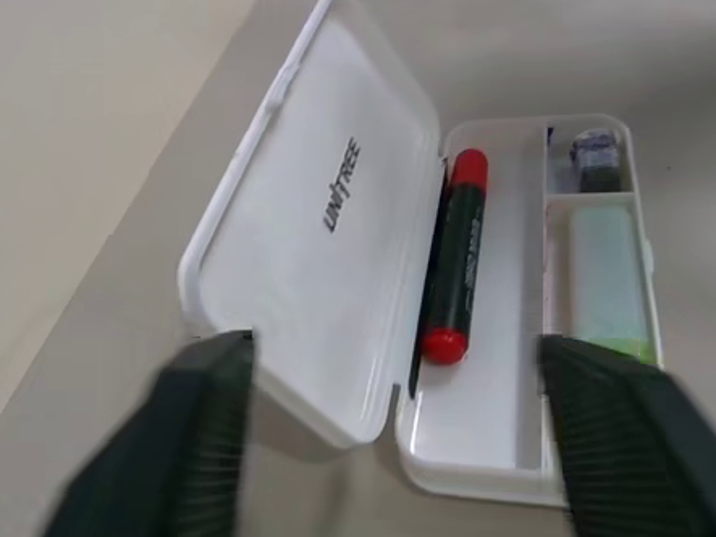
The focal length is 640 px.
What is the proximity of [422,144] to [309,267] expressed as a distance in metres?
0.12

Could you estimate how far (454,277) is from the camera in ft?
0.82

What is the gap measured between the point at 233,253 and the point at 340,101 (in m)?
0.09

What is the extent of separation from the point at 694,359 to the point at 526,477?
8.2cm

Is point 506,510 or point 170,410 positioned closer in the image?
point 170,410

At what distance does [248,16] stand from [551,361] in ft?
1.59

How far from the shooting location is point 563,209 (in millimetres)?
280

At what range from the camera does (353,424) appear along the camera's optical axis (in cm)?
20.9

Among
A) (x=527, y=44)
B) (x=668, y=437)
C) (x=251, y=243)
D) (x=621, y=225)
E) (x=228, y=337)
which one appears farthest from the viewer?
(x=527, y=44)

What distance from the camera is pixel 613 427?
7.5cm

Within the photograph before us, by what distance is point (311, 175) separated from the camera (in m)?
0.22

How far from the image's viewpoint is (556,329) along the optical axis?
0.24 m

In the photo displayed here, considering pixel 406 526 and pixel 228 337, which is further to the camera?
pixel 406 526

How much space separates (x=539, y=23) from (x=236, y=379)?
0.39m

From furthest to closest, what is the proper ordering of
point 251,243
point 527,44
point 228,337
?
1. point 527,44
2. point 251,243
3. point 228,337

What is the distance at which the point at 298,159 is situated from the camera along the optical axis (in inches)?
8.43

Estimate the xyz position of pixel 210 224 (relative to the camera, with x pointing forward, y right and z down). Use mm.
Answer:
(171, -39, -12)

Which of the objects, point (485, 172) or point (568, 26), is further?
point (568, 26)

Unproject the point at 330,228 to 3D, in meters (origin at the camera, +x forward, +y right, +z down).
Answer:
(0.223, -0.010, -0.013)

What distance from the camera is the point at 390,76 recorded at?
0.939ft

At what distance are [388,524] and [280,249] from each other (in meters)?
0.10

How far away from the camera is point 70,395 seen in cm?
27.8

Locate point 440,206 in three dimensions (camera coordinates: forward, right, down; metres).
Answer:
(0.292, 0.037, -0.028)
